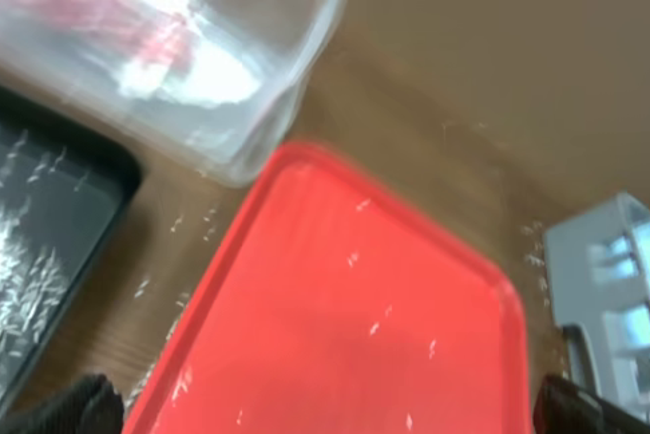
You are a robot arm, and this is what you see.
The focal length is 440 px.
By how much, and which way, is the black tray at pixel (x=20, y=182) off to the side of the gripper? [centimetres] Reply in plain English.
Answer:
I need to move sideways to line up with the black tray at pixel (x=20, y=182), and the move is 18.6 centimetres left.
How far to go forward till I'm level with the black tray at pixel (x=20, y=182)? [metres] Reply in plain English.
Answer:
Counting only the direction the gripper points, the black tray at pixel (x=20, y=182) is ahead of the jaw tips by 0.179 metres.
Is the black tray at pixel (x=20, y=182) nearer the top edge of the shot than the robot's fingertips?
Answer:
Yes.
